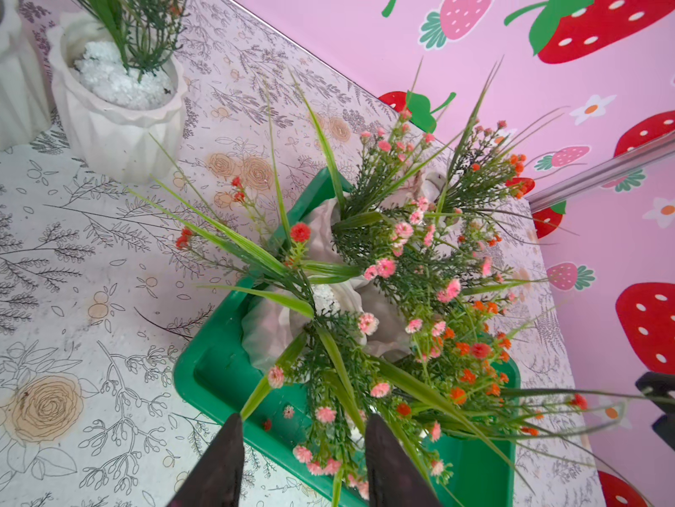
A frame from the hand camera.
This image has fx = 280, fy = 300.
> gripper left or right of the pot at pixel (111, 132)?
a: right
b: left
a
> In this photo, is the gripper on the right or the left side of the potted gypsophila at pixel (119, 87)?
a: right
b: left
a
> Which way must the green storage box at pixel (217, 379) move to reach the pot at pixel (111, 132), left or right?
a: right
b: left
b
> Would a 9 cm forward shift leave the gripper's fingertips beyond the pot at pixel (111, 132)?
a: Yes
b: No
b
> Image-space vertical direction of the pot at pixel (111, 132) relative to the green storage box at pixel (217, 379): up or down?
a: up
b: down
a
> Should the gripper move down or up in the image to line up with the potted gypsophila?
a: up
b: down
a
